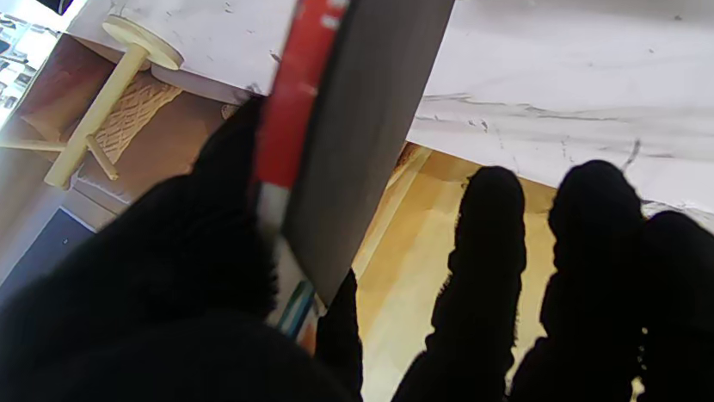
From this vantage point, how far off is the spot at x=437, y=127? 374 millimetres
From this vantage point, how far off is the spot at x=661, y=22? 177 millimetres
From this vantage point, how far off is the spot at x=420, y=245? 518 millimetres
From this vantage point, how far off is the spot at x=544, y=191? 476 millimetres
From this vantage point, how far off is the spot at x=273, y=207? 68 millimetres
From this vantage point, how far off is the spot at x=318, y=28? 63 millimetres
